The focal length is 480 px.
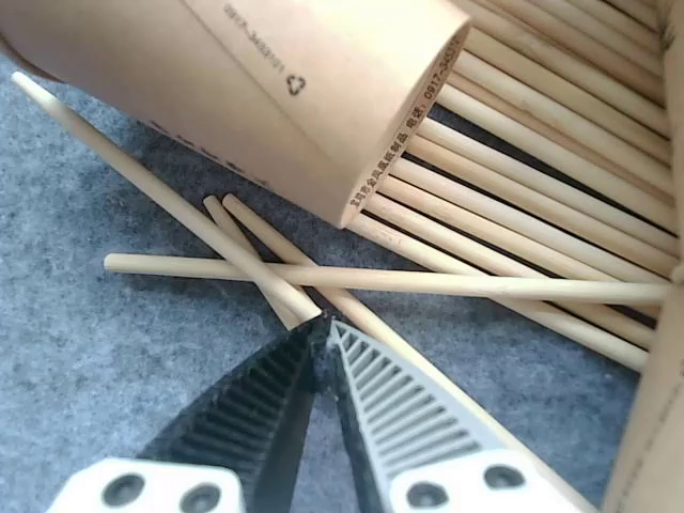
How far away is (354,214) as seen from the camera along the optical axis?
123mm

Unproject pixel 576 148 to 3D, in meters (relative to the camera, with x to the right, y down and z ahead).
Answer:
(0.064, -0.030, 0.132)

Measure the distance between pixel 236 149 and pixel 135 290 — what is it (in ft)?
0.226

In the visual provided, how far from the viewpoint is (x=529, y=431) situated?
0.130 metres

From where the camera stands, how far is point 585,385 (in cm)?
13.0

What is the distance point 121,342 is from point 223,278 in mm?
38

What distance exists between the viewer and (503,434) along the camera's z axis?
0.129 metres

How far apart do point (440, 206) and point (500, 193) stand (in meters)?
0.017

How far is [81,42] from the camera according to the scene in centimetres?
9.7

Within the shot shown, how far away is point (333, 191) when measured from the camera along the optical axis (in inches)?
3.79

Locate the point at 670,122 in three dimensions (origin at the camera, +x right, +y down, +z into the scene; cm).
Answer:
(8.8, -3.6, 12.9)

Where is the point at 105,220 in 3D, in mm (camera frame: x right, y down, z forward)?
(-72, -11, 148)

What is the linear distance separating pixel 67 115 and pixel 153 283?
0.181ft

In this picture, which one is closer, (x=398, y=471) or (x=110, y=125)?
(x=398, y=471)

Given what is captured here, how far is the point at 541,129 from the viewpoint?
13.3 cm

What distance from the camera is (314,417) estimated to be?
13.6cm

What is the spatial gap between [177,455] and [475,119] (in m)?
0.111

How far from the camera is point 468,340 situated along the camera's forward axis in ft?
0.442

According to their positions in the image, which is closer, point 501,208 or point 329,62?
point 329,62

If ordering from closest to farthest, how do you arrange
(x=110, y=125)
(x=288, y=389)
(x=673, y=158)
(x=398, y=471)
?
(x=398, y=471), (x=288, y=389), (x=673, y=158), (x=110, y=125)

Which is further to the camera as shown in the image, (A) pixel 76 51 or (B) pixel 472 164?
(B) pixel 472 164

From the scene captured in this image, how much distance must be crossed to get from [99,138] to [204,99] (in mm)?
63

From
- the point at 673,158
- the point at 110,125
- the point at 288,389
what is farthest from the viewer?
the point at 110,125
